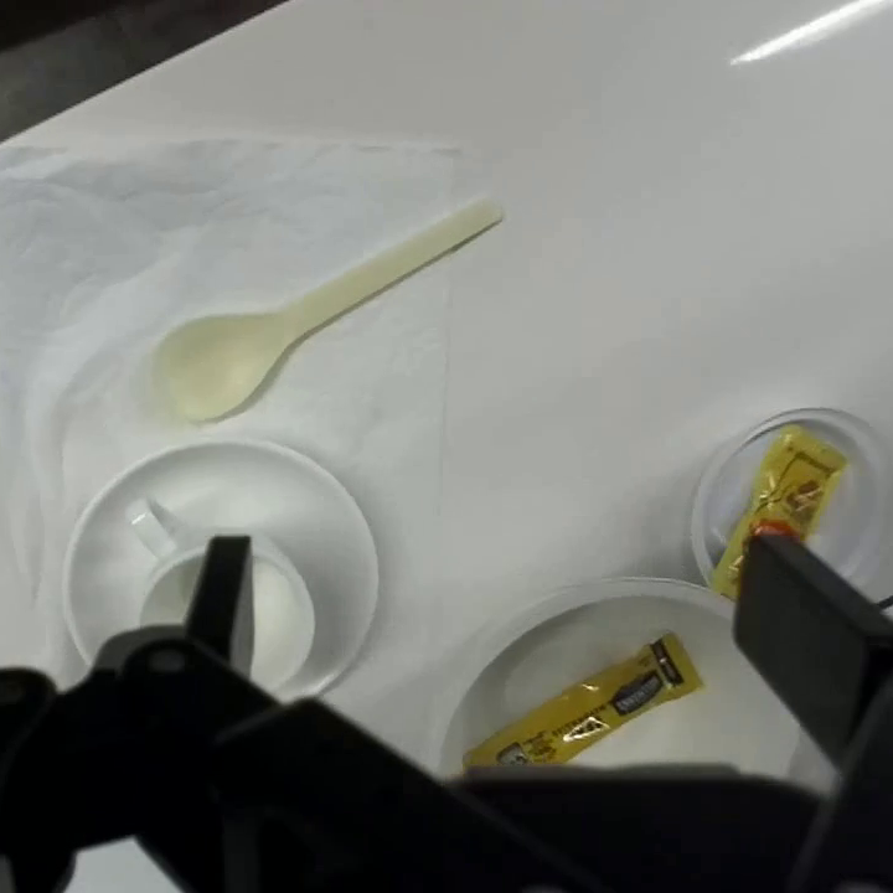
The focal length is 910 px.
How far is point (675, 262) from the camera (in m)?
0.362
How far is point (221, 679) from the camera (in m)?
0.112
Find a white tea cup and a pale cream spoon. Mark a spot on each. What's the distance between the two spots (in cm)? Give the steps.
White tea cup: pixel (282, 626), depth ≈ 36.6 cm
Pale cream spoon: pixel (288, 325), depth ≈ 34.6 cm
Offset across the image ≈ 11.9 cm
Depth offset = 36.6 - 34.6 = 2.0 cm
Total distance = sqrt(offset across the image^2 + depth offset^2) = sqrt(11.9^2 + 2.0^2) = 12.1 cm
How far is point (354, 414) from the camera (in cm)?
36.2
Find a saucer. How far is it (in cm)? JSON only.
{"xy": [336, 521], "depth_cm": 36.8}
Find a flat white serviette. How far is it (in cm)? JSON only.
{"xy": [88, 237], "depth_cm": 32.7}
